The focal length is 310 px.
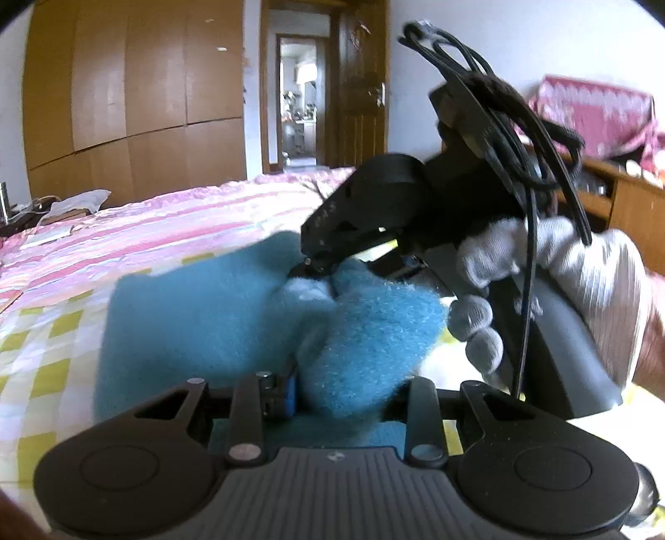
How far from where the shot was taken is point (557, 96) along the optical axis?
102.9cm

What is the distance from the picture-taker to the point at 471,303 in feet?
0.436

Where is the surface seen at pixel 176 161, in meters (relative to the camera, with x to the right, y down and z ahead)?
(-1.071, -0.857, 1.770)

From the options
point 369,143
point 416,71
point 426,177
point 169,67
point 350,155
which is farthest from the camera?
point 350,155

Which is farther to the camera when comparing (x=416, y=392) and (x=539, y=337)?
(x=539, y=337)

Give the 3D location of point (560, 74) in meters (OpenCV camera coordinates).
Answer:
(1.202, -1.137, 1.010)

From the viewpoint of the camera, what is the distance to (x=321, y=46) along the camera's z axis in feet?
10.331

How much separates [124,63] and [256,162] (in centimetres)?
135.8

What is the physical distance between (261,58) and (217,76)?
0.749 meters

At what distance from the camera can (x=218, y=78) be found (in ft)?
5.371

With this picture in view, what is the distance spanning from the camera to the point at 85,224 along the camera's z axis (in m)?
0.767

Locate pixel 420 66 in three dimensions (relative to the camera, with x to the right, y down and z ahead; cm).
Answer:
(63.2, -164.5, 180.5)

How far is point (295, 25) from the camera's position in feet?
8.690

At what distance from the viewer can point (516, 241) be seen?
121 millimetres

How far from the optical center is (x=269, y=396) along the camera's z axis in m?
0.095

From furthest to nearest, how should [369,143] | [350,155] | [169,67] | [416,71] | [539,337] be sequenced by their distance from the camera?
[350,155], [369,143], [416,71], [169,67], [539,337]

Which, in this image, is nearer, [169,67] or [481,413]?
[481,413]

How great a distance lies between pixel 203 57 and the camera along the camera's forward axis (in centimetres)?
150.2

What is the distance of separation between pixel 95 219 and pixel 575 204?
1.157 metres

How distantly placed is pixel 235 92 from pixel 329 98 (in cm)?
152.1

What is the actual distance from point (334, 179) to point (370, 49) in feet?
6.135

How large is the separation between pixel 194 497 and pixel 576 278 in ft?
0.518

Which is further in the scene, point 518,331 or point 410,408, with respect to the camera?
point 518,331
